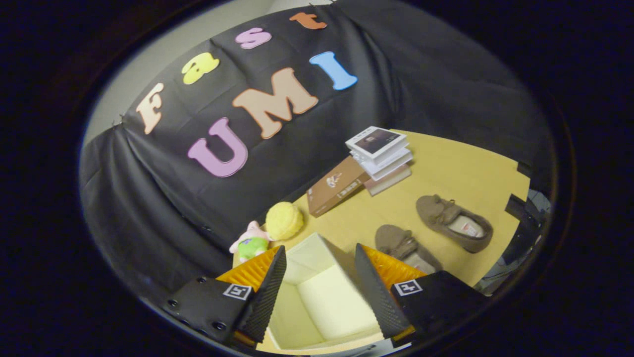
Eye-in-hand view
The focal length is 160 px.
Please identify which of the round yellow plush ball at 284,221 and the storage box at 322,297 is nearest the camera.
The storage box is closer.

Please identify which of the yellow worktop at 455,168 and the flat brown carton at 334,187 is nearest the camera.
The yellow worktop is closer.

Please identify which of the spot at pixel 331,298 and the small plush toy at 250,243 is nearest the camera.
The spot at pixel 331,298 is closer.

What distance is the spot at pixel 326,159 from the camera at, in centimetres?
Somewhere near 89.1 centimetres.

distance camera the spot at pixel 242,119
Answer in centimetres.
66.6 centimetres from the camera.

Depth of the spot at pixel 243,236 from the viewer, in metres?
Estimated at 0.603 metres.

